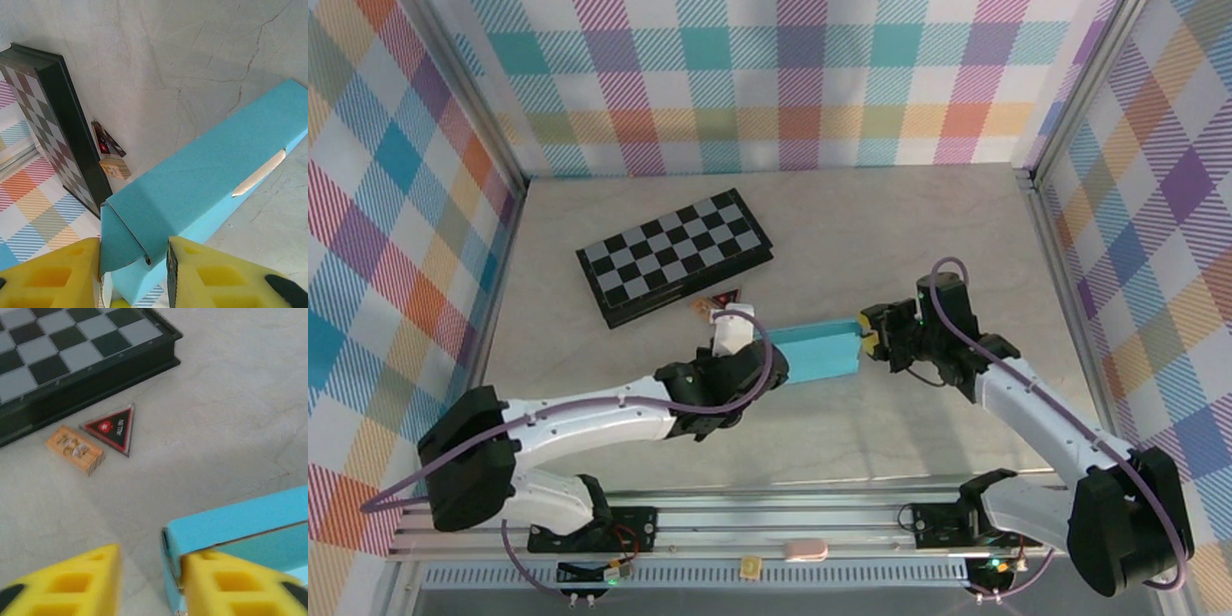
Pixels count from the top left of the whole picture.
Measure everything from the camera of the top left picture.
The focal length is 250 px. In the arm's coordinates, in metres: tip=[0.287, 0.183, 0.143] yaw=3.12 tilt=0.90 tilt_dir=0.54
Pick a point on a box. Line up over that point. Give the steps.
Box: at (216, 167)
Going straight down, the gripper lands at: (152, 231)
Offset right in the picture ~ -0.001 m
Offset up in the picture ~ 0.002 m
Picture right, in the arm's axes = (cos(yaw), sin(yaw)) = (cos(3.12), sin(3.12)) = (-1.000, 0.022)
Picture up, in the arm's axes = (-sin(yaw), cos(yaw)) = (-0.022, -1.000)
Move = offset right * picture right + offset up * picture up = -0.001 * (-1.000, 0.022) + 0.002 * (-0.022, -1.000) = (0.001, -0.002) m
Goal = tip + move = (0.287, 0.183) + (0.001, -0.002) = (0.288, 0.181) m
Distance to move = sqrt(0.001**2 + (-0.002)**2) = 0.002 m
Lined up already (within 0.02 m)? 0.002 < 0.02, so yes
